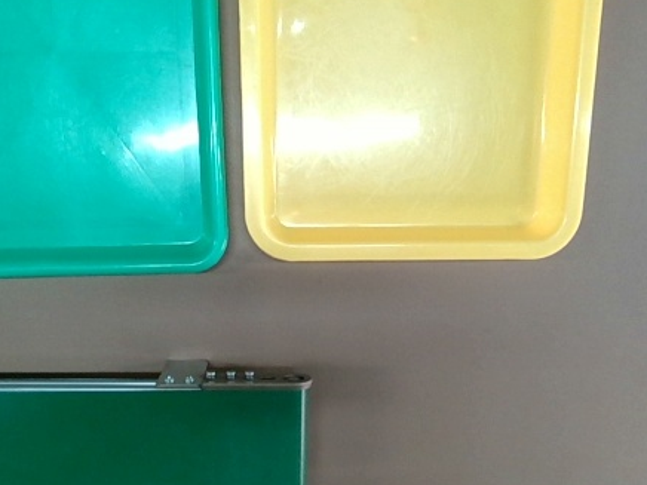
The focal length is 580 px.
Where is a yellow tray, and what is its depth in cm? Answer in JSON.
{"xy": [419, 85], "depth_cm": 45.2}
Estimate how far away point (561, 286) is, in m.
0.490
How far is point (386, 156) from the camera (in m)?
0.463
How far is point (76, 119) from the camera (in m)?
0.447
